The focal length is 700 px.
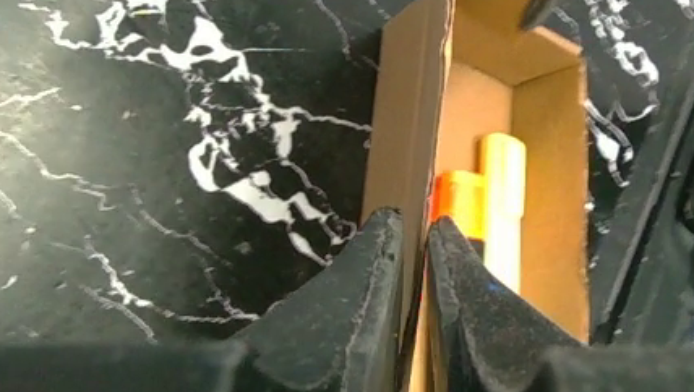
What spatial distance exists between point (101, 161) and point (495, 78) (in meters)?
0.209

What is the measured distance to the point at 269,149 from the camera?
0.309m

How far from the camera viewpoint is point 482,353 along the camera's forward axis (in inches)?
2.94

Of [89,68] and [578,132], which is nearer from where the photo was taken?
[89,68]

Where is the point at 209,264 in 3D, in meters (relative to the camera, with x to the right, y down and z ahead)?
(-0.053, 0.027, 0.288)

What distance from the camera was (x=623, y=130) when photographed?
43.8 centimetres

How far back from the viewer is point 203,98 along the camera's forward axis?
0.976 feet

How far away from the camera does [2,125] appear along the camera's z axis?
0.259 m

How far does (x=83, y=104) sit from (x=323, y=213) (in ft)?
0.353

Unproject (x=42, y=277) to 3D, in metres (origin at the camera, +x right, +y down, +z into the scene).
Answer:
(-0.104, 0.028, 0.258)

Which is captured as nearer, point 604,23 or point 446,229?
point 446,229

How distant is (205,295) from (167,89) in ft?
0.274

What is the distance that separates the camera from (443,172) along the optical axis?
1.122 feet

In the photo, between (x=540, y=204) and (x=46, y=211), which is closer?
(x=46, y=211)

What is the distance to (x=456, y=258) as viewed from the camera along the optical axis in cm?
11.2

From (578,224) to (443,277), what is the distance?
248 mm

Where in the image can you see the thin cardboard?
(406, 86)

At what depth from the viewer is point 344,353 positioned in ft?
0.250
